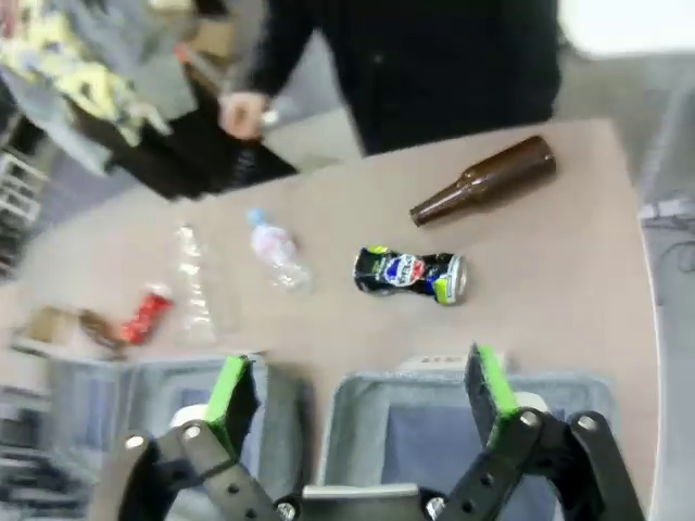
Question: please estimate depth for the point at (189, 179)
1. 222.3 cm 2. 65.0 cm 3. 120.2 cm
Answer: 3

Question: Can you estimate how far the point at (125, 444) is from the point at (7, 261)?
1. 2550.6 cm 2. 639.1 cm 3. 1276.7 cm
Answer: 2

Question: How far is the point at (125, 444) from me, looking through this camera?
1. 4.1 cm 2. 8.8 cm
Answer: 2

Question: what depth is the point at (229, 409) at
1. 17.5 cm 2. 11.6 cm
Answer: 2

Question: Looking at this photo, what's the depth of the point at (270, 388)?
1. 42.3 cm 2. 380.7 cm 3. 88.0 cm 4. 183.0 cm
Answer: 1

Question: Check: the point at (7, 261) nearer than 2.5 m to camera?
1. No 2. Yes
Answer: 1

